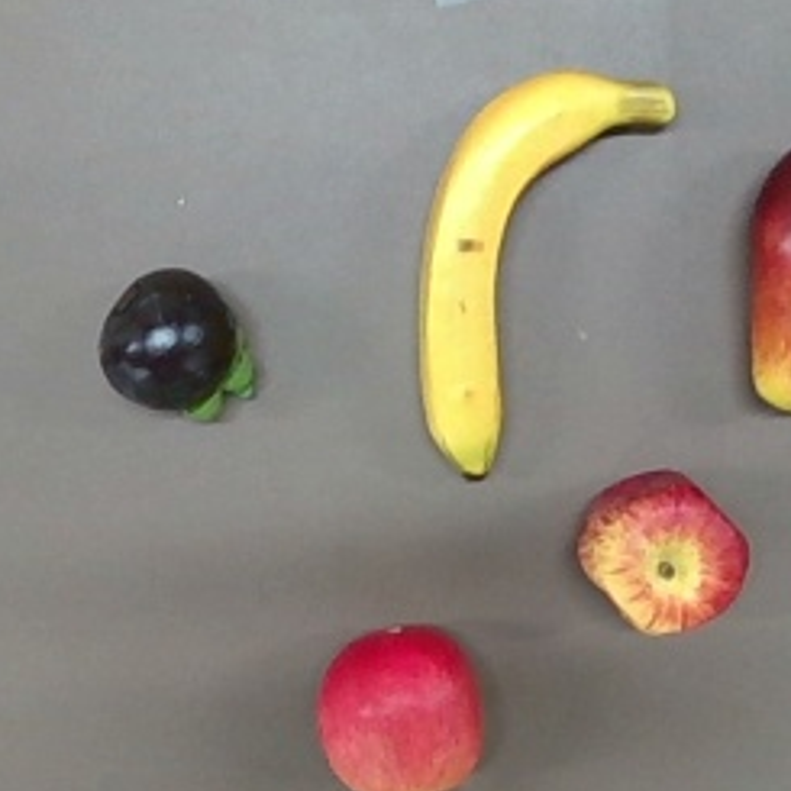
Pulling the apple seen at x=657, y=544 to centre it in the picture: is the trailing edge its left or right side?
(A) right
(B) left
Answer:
A
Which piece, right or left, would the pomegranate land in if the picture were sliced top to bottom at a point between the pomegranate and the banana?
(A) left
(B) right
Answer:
A
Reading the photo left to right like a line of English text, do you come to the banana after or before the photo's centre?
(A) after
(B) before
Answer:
A
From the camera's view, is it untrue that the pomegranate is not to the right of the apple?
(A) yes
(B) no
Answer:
B
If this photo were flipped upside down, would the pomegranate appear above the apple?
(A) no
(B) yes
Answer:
B
